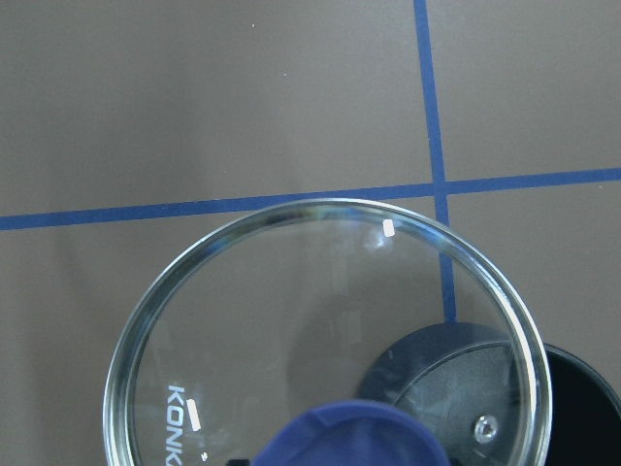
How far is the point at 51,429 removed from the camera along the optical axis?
1.104 feet

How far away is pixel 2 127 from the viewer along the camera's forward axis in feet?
1.088

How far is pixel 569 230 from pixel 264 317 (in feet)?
0.831

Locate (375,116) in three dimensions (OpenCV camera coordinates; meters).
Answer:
(0.050, -0.092, 0.351)

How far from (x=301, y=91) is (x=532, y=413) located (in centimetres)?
26.2

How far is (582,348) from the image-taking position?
36.5 cm

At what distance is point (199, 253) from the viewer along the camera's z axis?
0.655ft

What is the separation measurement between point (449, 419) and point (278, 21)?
299mm

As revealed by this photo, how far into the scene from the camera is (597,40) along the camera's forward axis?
14.31 inches

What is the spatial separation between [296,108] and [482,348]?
217 mm

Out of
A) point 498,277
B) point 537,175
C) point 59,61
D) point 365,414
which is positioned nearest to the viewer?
point 365,414

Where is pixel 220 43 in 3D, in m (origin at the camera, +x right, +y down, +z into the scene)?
(-0.068, -0.146, 0.343)

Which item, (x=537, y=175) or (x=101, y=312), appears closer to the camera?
(x=101, y=312)

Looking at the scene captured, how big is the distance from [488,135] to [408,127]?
2.58 inches

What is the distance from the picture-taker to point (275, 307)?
33.1cm

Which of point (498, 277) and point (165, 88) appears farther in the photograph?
point (165, 88)

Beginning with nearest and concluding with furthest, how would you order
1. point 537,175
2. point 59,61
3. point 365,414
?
1. point 365,414
2. point 59,61
3. point 537,175

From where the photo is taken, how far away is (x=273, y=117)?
13.62 inches

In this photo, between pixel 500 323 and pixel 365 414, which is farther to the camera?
pixel 500 323

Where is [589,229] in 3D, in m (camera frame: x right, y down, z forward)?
(0.226, -0.004, 0.365)

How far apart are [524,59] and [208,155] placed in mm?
262

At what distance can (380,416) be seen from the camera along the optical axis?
159mm

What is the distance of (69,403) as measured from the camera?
1.106ft
